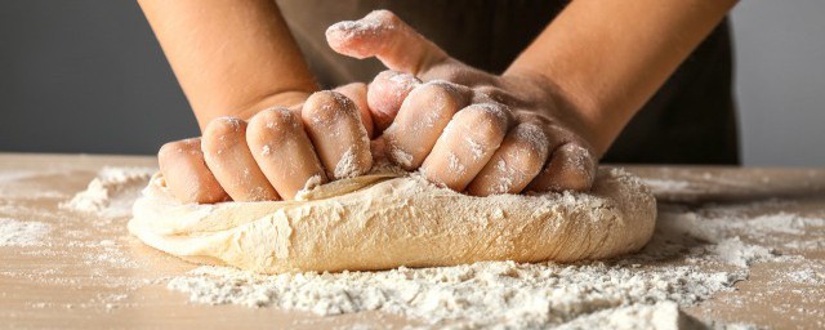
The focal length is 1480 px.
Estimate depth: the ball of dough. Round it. 64 cm
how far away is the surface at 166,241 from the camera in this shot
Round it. 67 cm
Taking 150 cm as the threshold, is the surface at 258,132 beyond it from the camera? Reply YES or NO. NO
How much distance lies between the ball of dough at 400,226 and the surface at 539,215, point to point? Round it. 6 cm
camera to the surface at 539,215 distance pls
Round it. 65 cm
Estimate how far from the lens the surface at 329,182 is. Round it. 65 cm
